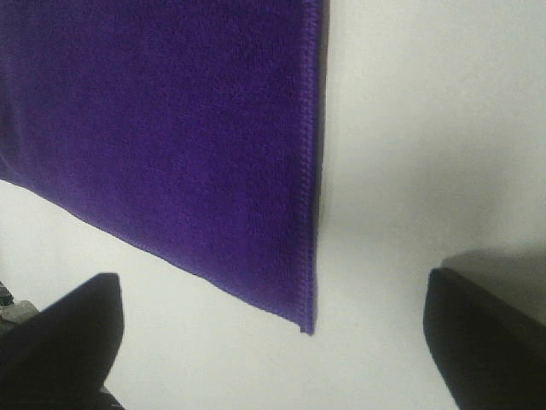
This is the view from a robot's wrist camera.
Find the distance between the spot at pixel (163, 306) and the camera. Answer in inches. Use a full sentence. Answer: From the viewpoint of this photo, the spot at pixel (163, 306) is 9.2 in away.
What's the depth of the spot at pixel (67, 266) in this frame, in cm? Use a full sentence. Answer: From the lens, the spot at pixel (67, 266) is about 31.0 cm away.
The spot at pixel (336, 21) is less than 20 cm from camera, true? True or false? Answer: true
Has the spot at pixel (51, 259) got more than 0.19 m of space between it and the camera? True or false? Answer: true
